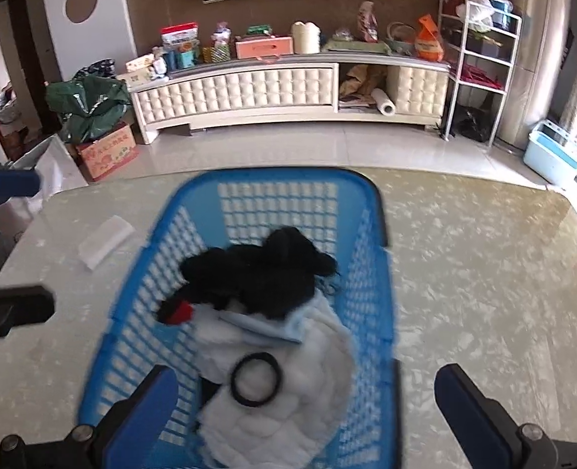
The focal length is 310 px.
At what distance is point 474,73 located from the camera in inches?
48.73

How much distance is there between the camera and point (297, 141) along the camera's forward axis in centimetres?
143.2

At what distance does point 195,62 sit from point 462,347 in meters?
1.607

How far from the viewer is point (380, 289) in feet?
0.541

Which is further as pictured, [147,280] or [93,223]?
[93,223]

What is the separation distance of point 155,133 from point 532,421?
76.79 inches

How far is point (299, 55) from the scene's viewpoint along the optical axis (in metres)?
1.267

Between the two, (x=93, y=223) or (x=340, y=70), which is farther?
(x=340, y=70)

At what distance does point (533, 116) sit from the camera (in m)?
1.185

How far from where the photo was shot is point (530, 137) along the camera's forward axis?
1182 mm

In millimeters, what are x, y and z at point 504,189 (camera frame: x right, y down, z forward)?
(377, -95, 440)

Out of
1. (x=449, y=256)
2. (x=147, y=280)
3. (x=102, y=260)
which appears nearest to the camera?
(x=147, y=280)

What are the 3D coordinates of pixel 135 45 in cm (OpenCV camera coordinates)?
(-96.0, -121.5, 147.1)

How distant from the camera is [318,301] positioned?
0.770ft

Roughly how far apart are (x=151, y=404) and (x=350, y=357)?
15.7 cm

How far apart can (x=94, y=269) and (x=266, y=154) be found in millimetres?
1082

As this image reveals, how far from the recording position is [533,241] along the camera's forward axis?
351 millimetres

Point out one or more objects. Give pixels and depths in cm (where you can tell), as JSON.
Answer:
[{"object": "blue plastic basket", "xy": [385, 338], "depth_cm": 14.2}, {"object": "black ring", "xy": [256, 380]}, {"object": "cream cabinet", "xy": [256, 88], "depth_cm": 140.2}, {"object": "black plush toy", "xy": [266, 273], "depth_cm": 24.0}, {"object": "light blue cloth", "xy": [266, 325], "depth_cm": 21.7}, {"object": "white quilted cloth", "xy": [295, 413], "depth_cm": 19.0}]
